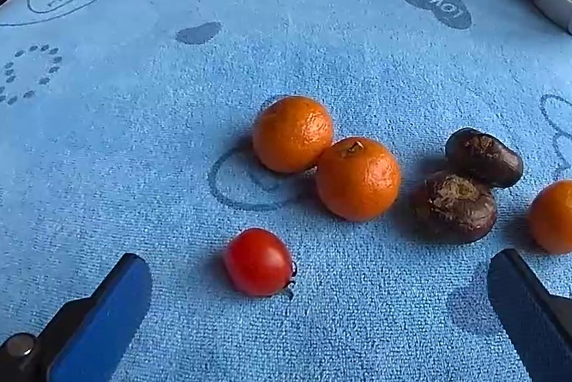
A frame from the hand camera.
**Question:** Jaw opening for the small red tomato located at (x=260, y=268)?
**Answer:** 2.5 cm

**Question:** Distance between the smaller orange located at (x=564, y=215) and the small red tomato located at (x=260, y=268) please
**Answer:** 14.0 cm

